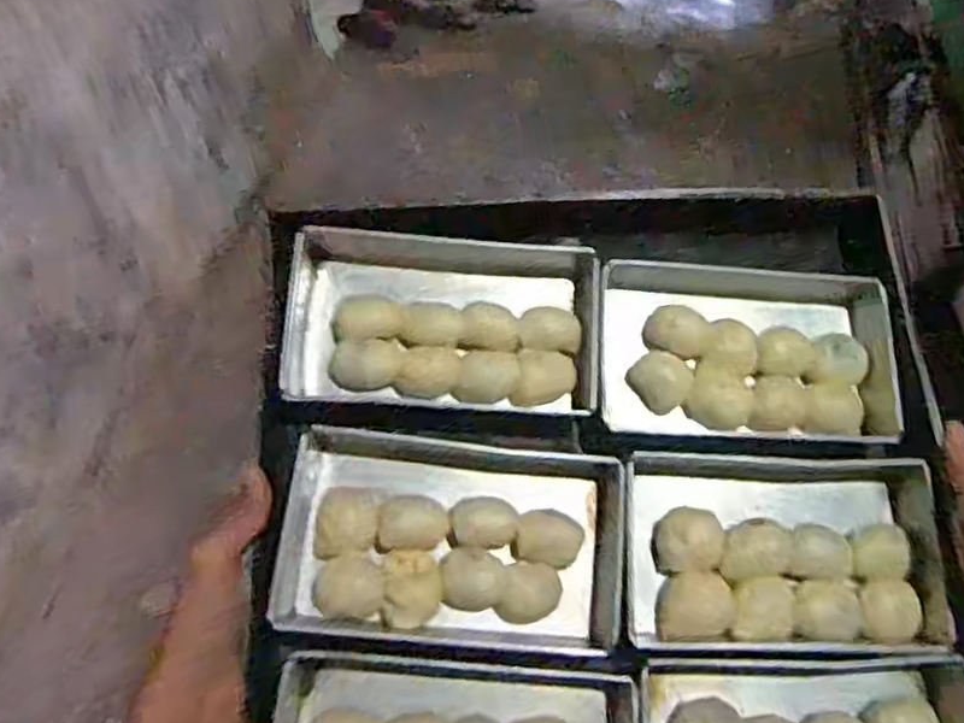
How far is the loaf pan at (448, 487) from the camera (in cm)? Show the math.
Edge pixels: (280, 527), (623, 557)
Actual size: about 22.7 cm
Apparent size = sqrt((623 - 280)^2 + (557 - 527)^2) = 344 px
Focal length: about 750 px
Depth = focal length * actual size / apparent size = 750 * 22.7 / 344 = 49.5 cm
